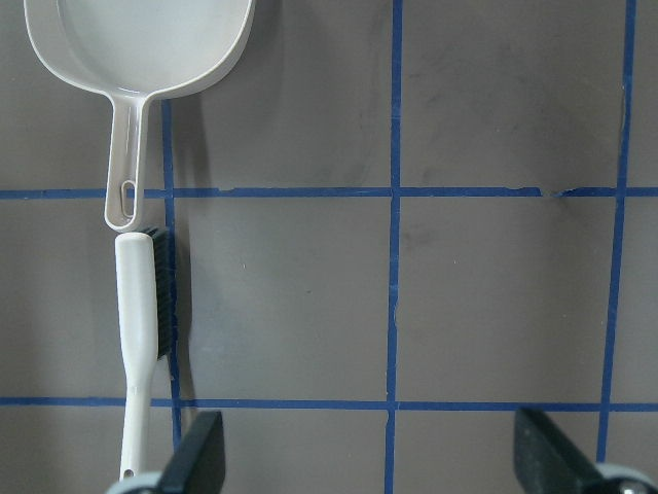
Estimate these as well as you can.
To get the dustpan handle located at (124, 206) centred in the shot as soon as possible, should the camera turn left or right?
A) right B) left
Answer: B
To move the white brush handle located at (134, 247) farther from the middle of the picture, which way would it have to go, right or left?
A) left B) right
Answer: A
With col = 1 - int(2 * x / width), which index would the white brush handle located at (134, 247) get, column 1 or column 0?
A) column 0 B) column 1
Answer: B
